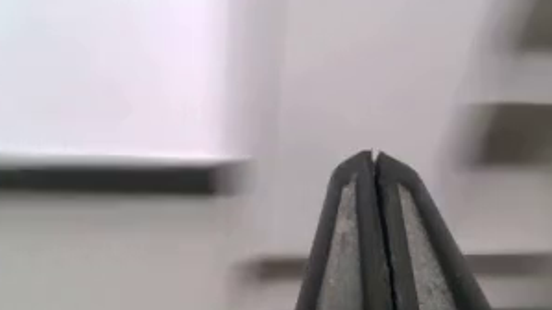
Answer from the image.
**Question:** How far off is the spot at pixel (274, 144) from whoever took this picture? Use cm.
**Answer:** approximately 53.9 centimeters

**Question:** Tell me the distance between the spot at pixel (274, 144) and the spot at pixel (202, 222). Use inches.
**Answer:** approximately 12.0 inches

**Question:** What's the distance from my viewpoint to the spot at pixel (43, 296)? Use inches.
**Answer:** approximately 28.4 inches

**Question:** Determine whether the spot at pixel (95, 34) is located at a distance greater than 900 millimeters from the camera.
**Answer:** no

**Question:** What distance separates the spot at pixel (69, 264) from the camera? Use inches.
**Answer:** approximately 29.6 inches

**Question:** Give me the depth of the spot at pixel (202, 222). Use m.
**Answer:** approximately 0.811 meters

